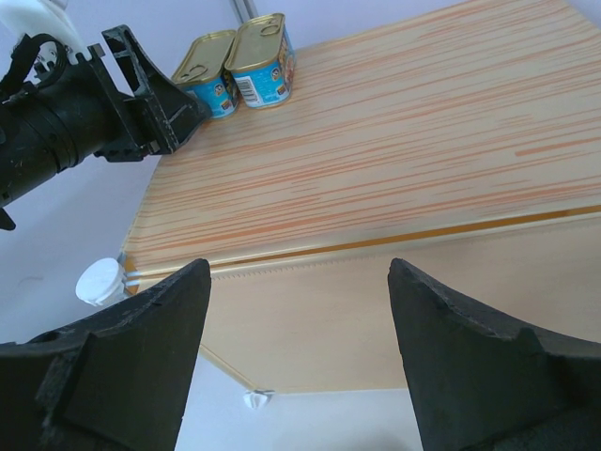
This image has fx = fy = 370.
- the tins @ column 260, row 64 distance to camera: 0.344 m
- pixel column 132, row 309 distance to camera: 0.093 m
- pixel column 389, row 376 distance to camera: 0.416 m
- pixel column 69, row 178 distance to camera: 0.608 m
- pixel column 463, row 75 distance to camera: 0.312 m
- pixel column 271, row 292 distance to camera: 0.276 m
